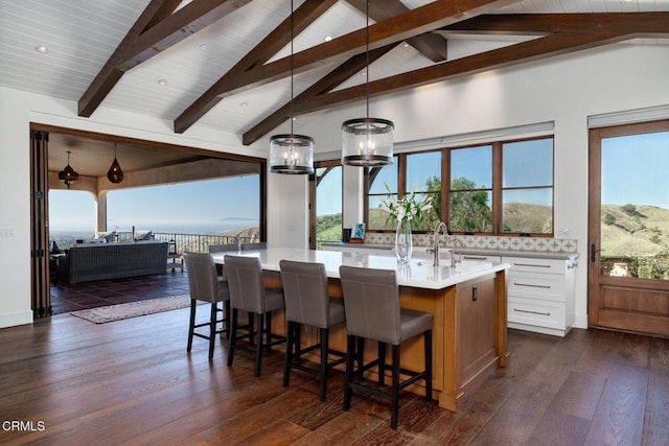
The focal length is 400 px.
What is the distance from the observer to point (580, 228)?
15.4 feet

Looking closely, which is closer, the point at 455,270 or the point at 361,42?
the point at 455,270

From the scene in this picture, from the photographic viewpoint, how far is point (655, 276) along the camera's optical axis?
430 centimetres

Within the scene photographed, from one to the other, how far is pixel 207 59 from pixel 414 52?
297 centimetres

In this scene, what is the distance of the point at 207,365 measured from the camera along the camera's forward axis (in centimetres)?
354

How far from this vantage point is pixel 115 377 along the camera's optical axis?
324 cm

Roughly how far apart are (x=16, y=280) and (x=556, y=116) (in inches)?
267

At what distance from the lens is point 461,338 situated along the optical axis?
112 inches

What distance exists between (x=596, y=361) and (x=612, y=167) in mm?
2272

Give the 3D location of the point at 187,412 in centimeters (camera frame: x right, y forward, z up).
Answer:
(-97, 266, -125)

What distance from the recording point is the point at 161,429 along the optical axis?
2.44 m

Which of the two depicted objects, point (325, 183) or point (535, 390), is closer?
point (535, 390)

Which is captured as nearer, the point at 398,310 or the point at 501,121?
the point at 398,310

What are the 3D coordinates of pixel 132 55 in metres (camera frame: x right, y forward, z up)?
(-2.16, 4.28, 1.79)

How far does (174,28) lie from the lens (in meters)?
3.82

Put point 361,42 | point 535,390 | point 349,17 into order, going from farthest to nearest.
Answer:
1. point 349,17
2. point 361,42
3. point 535,390

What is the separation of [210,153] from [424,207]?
4883 millimetres

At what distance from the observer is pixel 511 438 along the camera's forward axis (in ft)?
7.66

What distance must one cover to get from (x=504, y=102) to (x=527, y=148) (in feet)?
2.19

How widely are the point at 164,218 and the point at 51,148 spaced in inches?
174

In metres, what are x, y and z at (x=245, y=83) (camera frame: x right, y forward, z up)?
(-1.18, 5.29, 1.85)

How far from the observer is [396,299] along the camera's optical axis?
2.45 meters

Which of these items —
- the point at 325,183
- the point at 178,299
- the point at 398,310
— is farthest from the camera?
the point at 325,183
